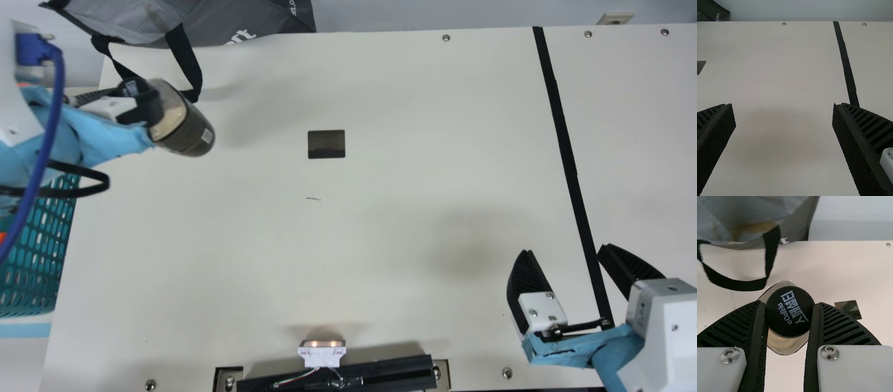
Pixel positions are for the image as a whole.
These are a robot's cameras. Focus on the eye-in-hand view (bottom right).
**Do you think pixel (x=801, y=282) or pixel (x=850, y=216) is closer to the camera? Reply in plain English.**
Looks like pixel (x=801, y=282).

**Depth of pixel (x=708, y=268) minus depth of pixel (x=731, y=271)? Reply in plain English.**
Around -12.5 cm, I think.

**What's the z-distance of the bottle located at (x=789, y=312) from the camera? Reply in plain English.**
The bottle located at (x=789, y=312) sits about 11.9 cm away.

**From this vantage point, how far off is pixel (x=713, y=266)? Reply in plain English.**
I'd say 38.6 cm.

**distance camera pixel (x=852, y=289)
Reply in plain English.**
Approximately 41.9 cm.

